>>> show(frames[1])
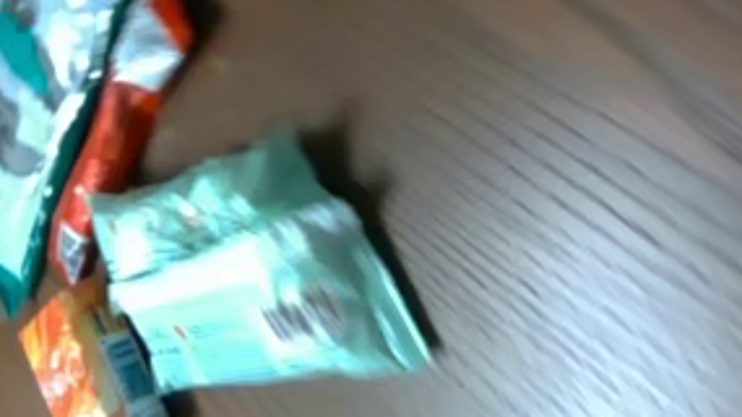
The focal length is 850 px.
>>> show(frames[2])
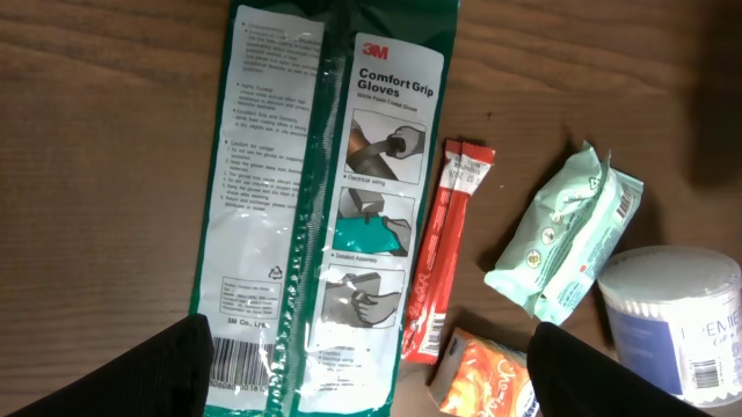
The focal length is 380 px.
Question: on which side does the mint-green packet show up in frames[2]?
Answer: right

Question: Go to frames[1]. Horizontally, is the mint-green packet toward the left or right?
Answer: left

